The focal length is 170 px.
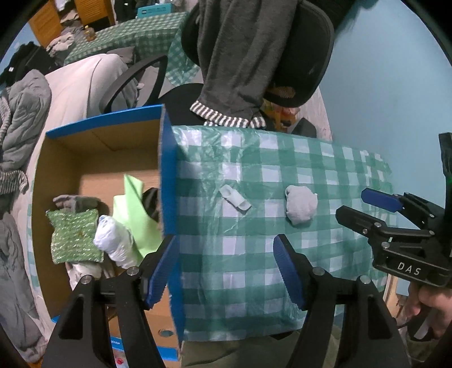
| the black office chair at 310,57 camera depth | 0.308m |
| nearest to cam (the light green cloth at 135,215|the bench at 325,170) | the light green cloth |
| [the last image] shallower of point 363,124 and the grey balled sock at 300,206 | the grey balled sock at 300,206 |
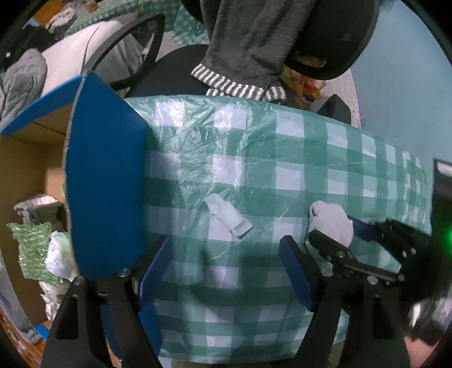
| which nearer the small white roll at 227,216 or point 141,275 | point 141,275 |
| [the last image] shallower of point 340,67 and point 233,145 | point 233,145 |
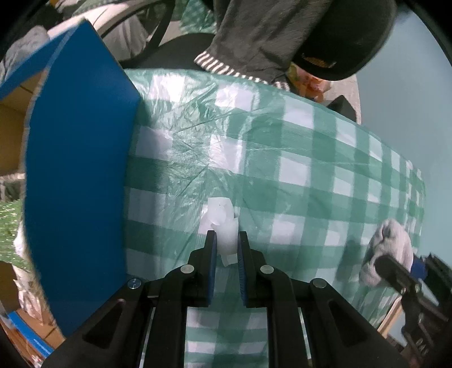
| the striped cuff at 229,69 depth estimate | 0.353m |
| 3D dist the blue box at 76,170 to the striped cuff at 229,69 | 0.415m |
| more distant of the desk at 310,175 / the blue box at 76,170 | the desk |
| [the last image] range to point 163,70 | 0.143m |
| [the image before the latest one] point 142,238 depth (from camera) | 0.170m |
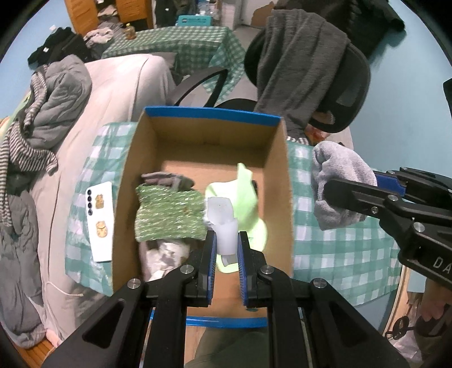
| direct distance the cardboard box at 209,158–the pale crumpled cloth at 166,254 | 0.198m |
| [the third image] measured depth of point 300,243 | 0.163m |
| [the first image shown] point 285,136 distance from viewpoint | 0.310m |
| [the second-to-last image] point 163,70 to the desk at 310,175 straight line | 0.191m |
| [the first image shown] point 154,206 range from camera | 0.229m |
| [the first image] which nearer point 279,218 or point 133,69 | point 279,218 |
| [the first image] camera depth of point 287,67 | 0.376m |
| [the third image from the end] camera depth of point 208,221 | 0.179m |
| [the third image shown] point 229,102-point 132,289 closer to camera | point 132,289 |
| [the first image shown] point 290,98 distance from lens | 0.451m |
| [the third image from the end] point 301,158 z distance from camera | 0.183m |
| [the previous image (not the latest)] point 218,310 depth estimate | 0.157m |
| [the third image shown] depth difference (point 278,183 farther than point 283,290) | 0.096m |
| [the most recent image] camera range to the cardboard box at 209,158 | 0.340m |
